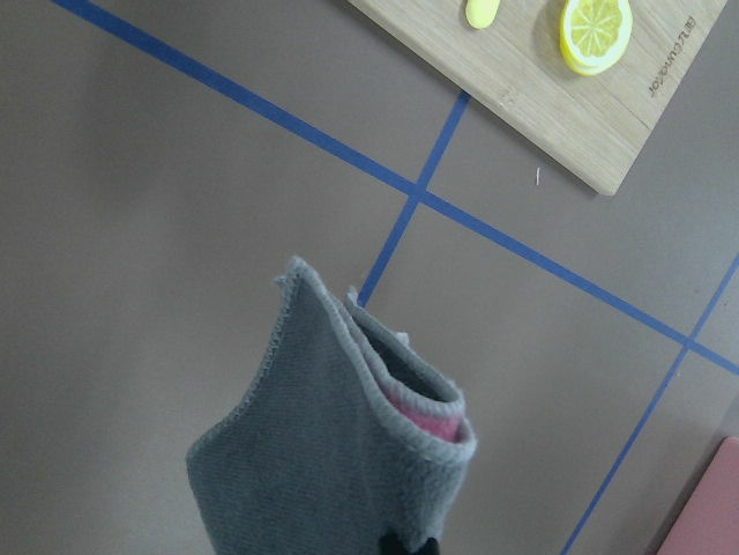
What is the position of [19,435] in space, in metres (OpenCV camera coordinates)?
(-0.231, 0.102, 0.352)

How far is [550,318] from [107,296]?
37.0 centimetres

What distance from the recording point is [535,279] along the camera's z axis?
0.48 m

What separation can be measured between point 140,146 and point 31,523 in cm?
27.3

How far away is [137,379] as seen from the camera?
1.217 feet

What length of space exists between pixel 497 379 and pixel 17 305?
15.02 inches

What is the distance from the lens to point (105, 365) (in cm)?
36.0

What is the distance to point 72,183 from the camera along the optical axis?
1.051ft

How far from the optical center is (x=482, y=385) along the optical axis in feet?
1.62

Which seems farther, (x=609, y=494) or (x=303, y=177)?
(x=609, y=494)

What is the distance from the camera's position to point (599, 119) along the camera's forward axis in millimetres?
435

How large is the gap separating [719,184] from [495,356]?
28.8 centimetres

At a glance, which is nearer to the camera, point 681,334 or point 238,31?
point 238,31

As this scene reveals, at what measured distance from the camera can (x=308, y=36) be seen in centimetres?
34.5

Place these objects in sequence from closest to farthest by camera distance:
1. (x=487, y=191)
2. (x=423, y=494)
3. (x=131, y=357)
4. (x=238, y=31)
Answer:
(x=423, y=494)
(x=238, y=31)
(x=131, y=357)
(x=487, y=191)

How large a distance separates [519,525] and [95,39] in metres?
0.57

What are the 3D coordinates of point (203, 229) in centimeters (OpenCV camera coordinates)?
(-11.1, -3.4, 35.7)

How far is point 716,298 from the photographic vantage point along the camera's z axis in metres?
0.58

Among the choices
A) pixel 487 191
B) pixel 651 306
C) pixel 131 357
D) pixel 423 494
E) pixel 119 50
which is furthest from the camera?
pixel 651 306

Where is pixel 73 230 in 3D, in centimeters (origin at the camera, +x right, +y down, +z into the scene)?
(-18.2, -3.1, 32.8)

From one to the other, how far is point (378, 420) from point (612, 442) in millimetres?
544

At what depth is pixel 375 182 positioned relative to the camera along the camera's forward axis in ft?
1.29

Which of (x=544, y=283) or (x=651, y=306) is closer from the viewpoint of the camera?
(x=544, y=283)
